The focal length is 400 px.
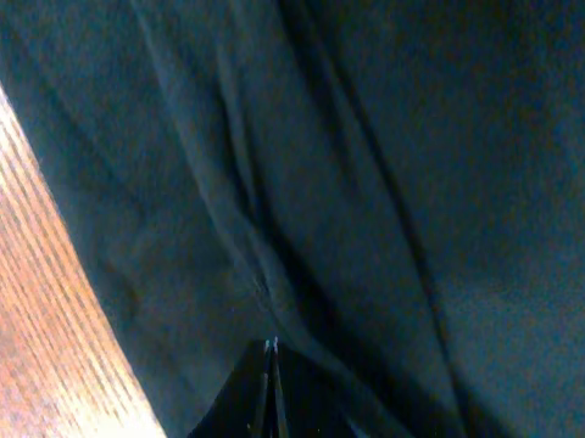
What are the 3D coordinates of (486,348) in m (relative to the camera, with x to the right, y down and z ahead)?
(0.052, 0.035, 0.110)

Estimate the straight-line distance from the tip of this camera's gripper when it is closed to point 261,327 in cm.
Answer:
1.1

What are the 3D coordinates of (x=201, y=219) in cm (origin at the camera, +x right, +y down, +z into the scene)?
(-2.4, 0.0, 10.1)

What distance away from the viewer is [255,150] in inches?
4.01

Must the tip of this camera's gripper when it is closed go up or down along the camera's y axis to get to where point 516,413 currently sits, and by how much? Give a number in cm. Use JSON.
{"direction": "down", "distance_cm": 1.9}

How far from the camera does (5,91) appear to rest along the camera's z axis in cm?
10.0

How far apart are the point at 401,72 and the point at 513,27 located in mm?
32

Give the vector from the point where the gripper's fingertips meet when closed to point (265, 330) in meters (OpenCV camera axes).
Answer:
(-0.002, -0.005, 0.010)

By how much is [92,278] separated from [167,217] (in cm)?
2.7

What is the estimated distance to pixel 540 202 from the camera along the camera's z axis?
10.9cm

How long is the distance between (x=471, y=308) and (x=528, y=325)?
0.017 m

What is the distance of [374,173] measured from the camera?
105 mm

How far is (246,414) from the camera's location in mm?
60

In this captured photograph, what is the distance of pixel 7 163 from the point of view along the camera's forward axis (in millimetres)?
102

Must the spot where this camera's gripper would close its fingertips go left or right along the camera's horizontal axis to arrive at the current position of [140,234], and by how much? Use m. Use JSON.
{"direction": "left", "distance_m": 0.034}

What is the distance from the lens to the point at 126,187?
0.101 m

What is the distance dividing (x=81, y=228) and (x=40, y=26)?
53 mm

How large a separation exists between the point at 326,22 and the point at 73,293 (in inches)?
3.87

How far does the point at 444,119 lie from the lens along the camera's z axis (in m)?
0.106

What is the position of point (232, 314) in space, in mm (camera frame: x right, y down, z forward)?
(-16, 25, 104)

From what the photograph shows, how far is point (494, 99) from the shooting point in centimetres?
10.7
